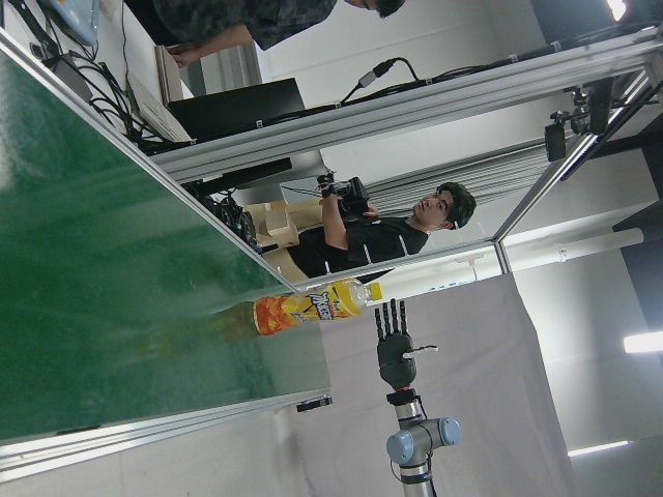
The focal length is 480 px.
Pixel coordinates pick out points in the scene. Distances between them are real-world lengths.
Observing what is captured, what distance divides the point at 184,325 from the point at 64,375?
0.692ft

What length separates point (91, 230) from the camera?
0.349 m

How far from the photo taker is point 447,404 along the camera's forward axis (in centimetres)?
174.1

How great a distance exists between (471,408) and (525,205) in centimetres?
76.7

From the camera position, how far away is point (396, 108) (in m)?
0.753

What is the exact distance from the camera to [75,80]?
0.825m

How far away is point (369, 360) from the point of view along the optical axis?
1.804 m

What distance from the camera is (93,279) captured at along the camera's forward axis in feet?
1.111

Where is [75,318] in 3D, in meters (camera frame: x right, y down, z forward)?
(-0.165, 0.045, 0.305)

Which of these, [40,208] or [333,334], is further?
[333,334]

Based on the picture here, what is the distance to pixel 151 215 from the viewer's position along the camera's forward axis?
467 millimetres

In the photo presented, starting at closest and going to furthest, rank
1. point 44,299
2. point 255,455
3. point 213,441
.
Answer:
point 44,299
point 213,441
point 255,455

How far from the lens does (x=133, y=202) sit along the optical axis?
43.3 cm

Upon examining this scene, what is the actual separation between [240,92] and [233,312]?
68.7cm

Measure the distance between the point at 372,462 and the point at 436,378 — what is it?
37.9 centimetres

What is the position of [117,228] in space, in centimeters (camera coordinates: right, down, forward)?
(-17.7, -1.6, 39.2)

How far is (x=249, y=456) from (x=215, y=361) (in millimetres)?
771

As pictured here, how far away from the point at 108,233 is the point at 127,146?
0.107 meters

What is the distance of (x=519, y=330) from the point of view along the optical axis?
1.773 meters

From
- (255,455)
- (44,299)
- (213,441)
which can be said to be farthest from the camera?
(255,455)

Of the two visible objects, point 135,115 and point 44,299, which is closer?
point 44,299

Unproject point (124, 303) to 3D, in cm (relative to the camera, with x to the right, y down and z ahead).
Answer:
(-16.4, 4.4, 37.7)

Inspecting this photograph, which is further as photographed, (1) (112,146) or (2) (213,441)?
(2) (213,441)
